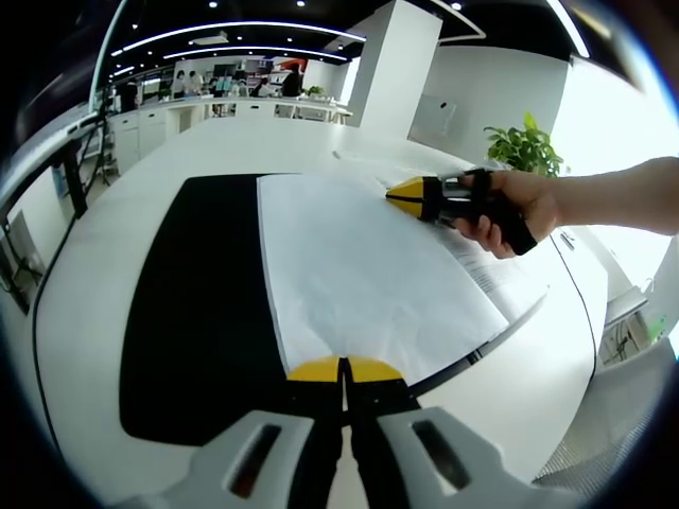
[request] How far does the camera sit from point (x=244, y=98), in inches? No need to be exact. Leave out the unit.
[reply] 83
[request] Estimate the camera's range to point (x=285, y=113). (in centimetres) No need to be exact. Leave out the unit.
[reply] 358
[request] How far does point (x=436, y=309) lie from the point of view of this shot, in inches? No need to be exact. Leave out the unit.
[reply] 7
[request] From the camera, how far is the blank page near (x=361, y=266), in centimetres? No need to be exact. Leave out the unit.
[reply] 19
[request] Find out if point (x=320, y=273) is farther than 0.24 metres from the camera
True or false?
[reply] False
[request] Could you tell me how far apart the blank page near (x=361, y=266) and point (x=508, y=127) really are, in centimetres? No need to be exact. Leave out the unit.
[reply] 291
